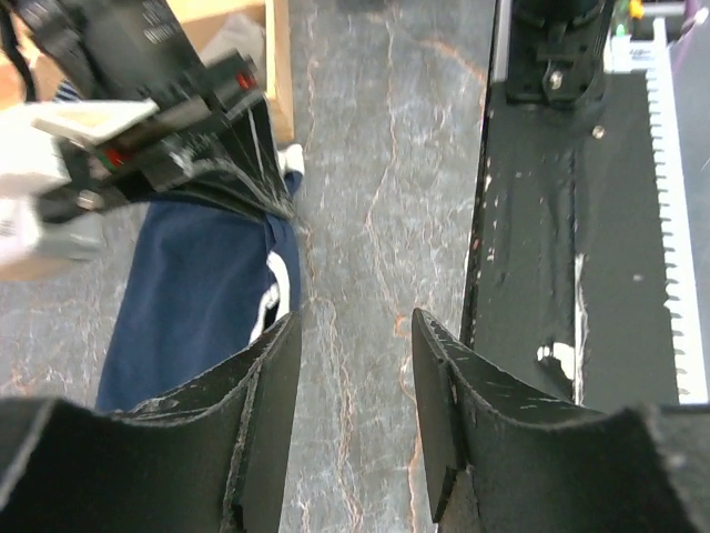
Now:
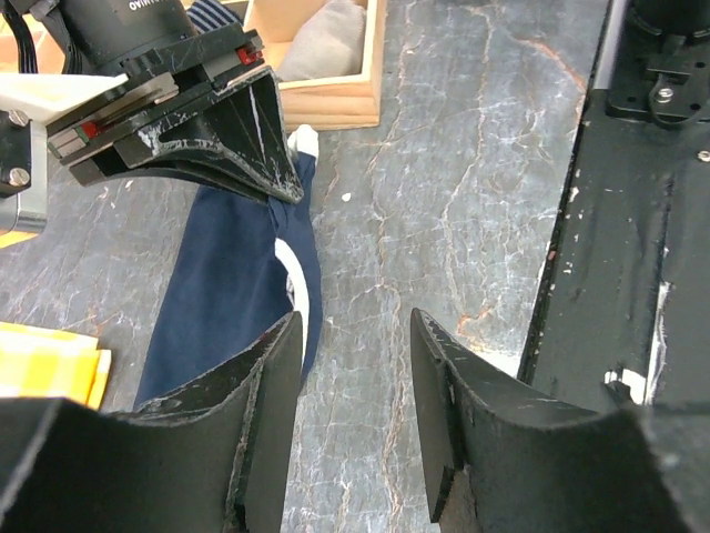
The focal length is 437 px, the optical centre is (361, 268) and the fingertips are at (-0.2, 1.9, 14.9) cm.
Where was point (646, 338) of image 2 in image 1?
[569, 309]
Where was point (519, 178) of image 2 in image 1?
[435, 174]
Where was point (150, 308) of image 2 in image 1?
[80, 358]
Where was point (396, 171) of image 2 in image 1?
[316, 183]
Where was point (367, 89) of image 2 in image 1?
[276, 106]
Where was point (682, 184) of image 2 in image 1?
[582, 161]
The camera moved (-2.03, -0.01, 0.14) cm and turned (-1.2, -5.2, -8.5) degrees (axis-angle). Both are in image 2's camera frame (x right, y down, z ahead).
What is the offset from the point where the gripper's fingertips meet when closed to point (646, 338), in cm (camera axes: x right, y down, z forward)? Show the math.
Match in image 1: (569, 309)
Lens distortion: small
Corrected for the turn = (569, 309) rotated by (1.2, 5.2, 8.5) degrees = (611, 336)
Disparity in x = 611 − 646 = -35 px
Pixels from centre = 611 − 361 = 250 px
Depth = (focal length × move right − pixels from centre × move ahead) ÷ disparity = (437 × (-2.03) − 250 × 0.14) ÷ (-35) = (-887.11 − 35) ÷ (-35) = -922.11 ÷ (-35) = 26.3 cm
Right of the camera ≈ 17.4 cm
Down from the camera ≈ 4.3 cm
Offset = (right, down, depth) − fingertips = (17.4, 4.3, 26.3) − (-0.2, 1.9, 14.9) = (17.6, 2.4, 11.4) cm
Between the fingers? no
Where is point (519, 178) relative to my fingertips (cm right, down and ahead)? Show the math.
Match in image 1: (435, 174)
Lens distortion: small
Corrected for the turn = (435, 174) rotated by (1.2, 5.2, 8.5) degrees = (491, 178)
Disparity in x = 491 − 519 = -28 px
Pixels from centre = 491 − 361 = 130 px
Depth = (focal length × move right − pixels from centre × move ahead) ÷ disparity = (437 × (-2.03) − 130 × 0.14) ÷ (-28) = (-887.11 − 18.2) ÷ (-28) = -905.31 ÷ (-28) = 32.3 cm
Right of the camera = (x − centre x) × depth ÷ focal length = (519 − 361) × 32.3 ÷ 437 = 11.7 cm
Down from the camera = (y − centre y) × depth ÷ focal length = (178 − 268) × 32.3 ÷ 437 = -6.7 cm
Offset = (right, down, depth) − fingertips = (11.7, -6.7, 32.3) − (-0.2, 1.9, 14.9) = (11.9, -8.6, 17.4) cm
Between the fingers? no
